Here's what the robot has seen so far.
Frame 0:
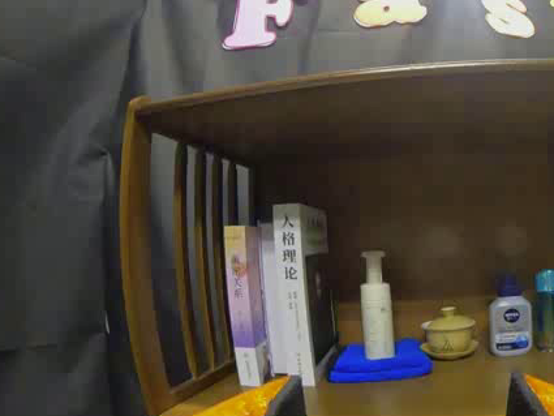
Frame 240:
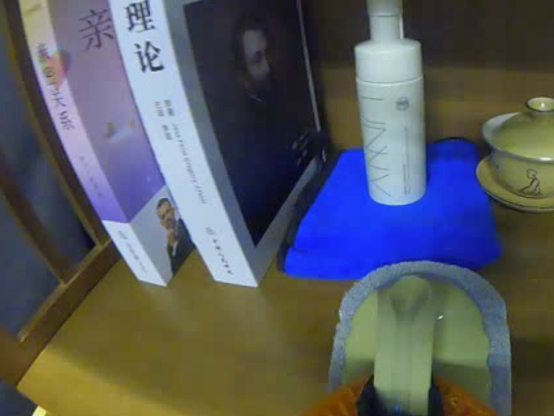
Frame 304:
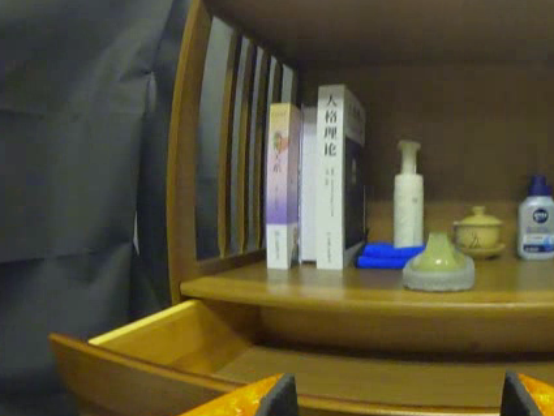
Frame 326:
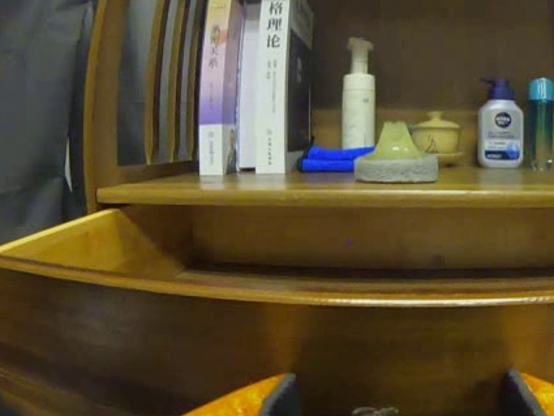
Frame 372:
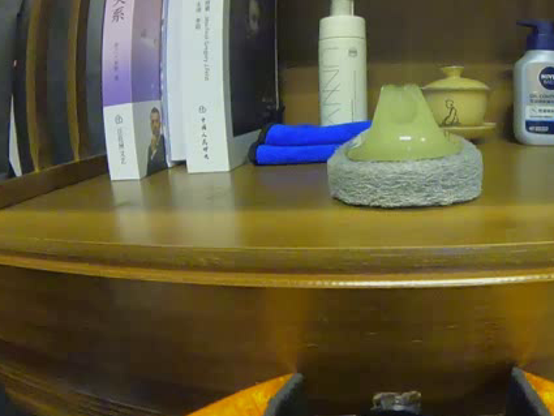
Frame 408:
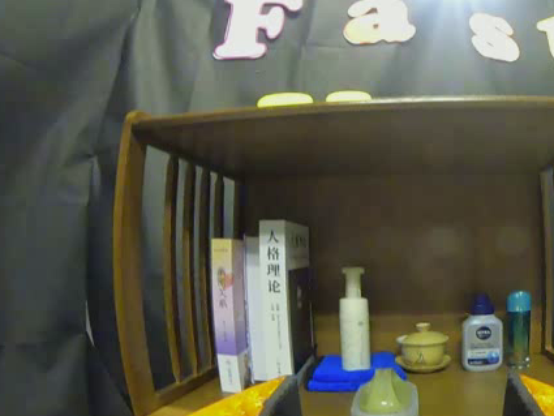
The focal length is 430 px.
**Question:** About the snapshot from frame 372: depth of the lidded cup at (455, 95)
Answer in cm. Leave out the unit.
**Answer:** 33.6

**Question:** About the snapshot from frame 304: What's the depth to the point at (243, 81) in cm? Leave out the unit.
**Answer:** 58.6

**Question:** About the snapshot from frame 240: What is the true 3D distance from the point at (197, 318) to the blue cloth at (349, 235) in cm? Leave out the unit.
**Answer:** 11.6

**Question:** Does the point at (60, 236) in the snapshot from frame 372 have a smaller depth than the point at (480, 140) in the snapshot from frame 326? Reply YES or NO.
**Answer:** YES

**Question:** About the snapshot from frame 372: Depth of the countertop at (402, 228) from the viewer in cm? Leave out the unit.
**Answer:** 14.9

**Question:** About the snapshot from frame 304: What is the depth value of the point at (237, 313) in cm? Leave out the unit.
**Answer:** 51.5

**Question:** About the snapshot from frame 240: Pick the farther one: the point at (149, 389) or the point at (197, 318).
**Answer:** point at (197, 318)

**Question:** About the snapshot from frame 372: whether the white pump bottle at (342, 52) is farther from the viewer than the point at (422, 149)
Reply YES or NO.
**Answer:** YES

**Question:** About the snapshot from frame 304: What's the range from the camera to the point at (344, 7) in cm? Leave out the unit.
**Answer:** 47.3

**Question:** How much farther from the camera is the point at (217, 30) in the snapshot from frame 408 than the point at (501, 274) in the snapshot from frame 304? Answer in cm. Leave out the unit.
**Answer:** 95.7

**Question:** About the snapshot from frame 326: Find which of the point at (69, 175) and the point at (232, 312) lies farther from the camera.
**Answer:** point at (69, 175)

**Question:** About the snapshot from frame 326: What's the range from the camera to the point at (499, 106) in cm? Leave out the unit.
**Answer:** 48.4

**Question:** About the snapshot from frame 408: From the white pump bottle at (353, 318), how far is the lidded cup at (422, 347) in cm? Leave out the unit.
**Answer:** 11.3

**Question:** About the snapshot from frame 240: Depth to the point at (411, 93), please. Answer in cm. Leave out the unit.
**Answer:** 23.9

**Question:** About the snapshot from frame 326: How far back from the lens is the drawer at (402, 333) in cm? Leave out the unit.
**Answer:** 12.8

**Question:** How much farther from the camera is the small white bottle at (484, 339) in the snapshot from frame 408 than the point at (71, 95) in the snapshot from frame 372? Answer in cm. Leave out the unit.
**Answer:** 21.9

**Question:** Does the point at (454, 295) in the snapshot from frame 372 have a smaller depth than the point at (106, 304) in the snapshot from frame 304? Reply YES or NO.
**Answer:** YES

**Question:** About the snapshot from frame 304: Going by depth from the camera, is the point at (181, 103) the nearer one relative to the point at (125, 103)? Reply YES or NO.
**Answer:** YES

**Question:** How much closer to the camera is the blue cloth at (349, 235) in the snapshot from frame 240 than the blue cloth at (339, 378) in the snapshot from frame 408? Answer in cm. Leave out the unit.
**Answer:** 27.3

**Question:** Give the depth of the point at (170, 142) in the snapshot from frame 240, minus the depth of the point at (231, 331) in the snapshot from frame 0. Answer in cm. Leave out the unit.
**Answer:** -35.3

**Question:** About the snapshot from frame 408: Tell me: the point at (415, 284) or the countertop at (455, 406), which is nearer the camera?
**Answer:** countertop at (455, 406)

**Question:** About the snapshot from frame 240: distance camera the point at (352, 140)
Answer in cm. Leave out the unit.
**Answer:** 37.4

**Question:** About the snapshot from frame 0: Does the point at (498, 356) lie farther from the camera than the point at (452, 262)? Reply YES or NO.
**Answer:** NO

